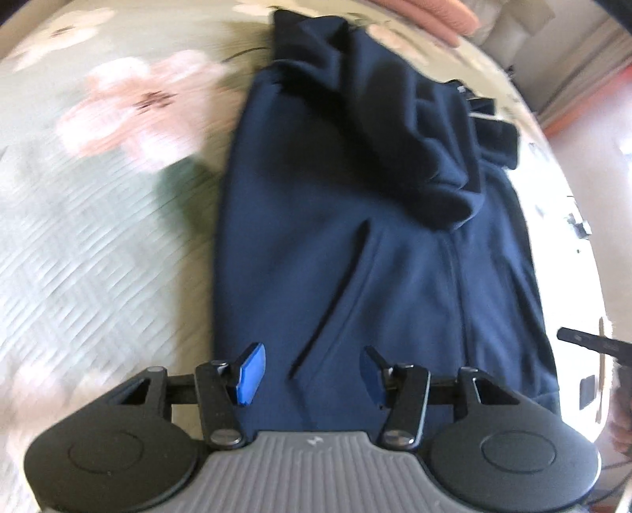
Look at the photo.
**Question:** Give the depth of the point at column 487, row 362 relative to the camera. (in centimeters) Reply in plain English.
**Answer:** Roughly 28.9 cm.

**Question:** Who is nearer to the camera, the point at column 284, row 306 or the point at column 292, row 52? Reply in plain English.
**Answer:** The point at column 284, row 306 is nearer the lens.

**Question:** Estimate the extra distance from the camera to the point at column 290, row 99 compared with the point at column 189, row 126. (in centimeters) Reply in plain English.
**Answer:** 4.6 cm behind.

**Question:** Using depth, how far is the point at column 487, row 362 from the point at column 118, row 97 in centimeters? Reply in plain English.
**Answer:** Estimated: 50.0 cm.

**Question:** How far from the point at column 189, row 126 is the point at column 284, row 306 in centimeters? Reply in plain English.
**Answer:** Approximately 19.1 cm.

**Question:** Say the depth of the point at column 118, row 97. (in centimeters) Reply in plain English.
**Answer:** The depth is 21.4 cm.

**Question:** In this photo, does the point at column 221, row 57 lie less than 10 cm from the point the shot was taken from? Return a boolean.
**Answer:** false

